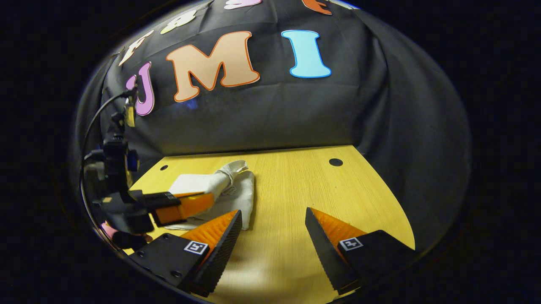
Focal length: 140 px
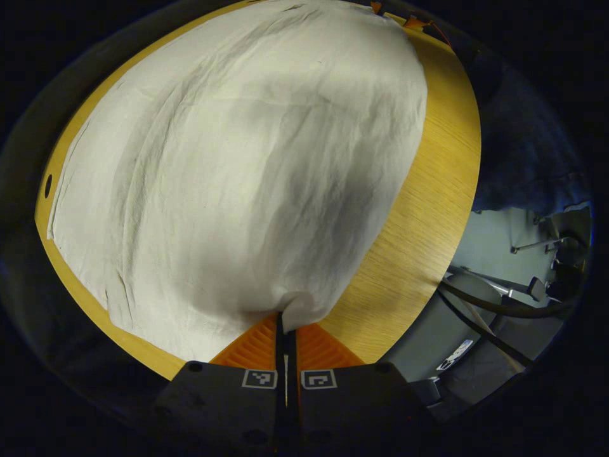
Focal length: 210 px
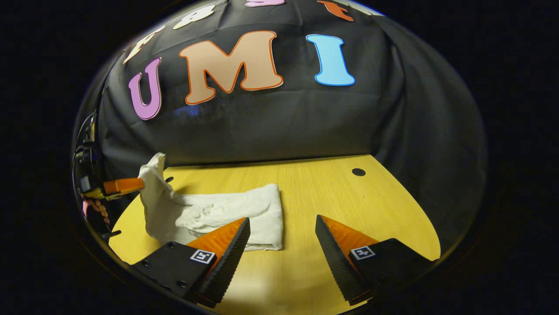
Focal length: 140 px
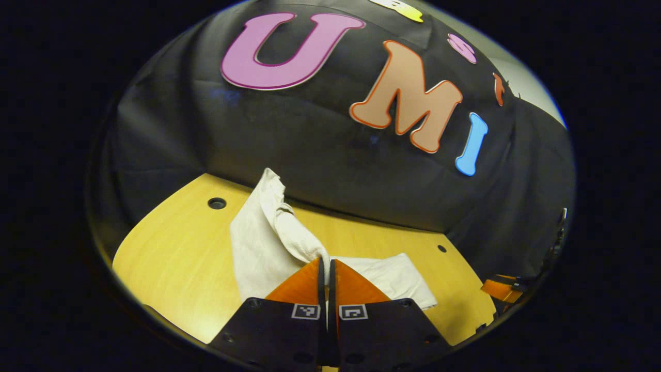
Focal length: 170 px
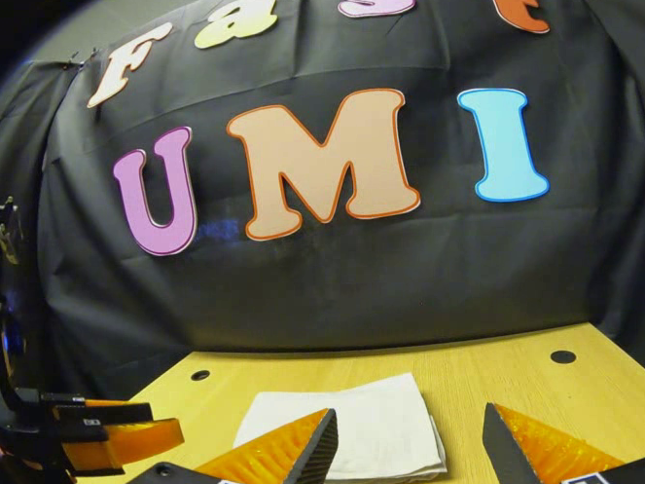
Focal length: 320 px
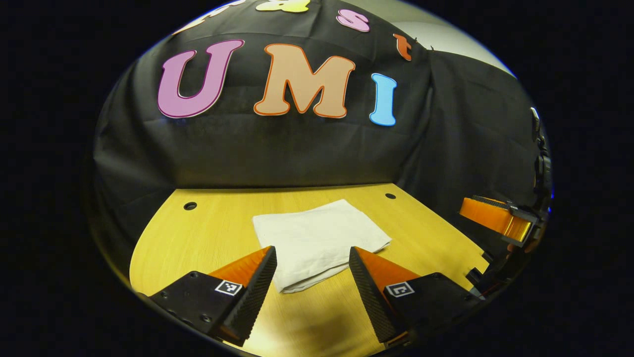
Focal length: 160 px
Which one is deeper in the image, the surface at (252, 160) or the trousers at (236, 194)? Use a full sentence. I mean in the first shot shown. Ranking the trousers at (236, 194) and the surface at (252, 160) by depth, the farther comes out as the surface at (252, 160).
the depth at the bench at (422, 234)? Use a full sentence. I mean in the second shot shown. In camera coordinates, the bench at (422, 234) has a depth of 12.7cm.
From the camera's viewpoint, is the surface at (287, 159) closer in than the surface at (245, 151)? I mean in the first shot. yes
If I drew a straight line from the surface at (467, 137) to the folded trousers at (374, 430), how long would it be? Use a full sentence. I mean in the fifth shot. In the real scene, the surface at (467, 137) and the folded trousers at (374, 430) are separated by 62.5cm, point to point.
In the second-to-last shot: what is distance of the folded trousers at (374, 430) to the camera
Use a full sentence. The camera sees the folded trousers at (374, 430) at a depth of 36.1cm.
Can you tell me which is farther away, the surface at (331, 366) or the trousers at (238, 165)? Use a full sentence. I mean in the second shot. Depth comparison of the surface at (331, 366) and the trousers at (238, 165): the farther is the trousers at (238, 165).
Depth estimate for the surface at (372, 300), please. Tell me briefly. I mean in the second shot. The surface at (372, 300) lies at roughly 13.4cm from the camera.
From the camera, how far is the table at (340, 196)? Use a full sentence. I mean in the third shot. The picture puts the table at (340, 196) at a depth of 38.5cm.
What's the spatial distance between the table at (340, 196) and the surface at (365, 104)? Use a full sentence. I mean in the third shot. The distance of the table at (340, 196) from the surface at (365, 104) is about 42.0cm.
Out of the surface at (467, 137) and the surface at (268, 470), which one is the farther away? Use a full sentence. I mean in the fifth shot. Of the surface at (467, 137) and the surface at (268, 470), the one sitting further away is the surface at (467, 137).
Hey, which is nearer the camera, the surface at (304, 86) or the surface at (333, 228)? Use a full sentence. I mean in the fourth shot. For the surface at (304, 86) versus the surface at (333, 228), closer to the camera is the surface at (304, 86).
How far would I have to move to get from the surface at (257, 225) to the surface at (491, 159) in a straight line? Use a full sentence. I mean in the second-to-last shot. distance from the surface at (257, 225) to the surface at (491, 159) is roughly 50.1cm
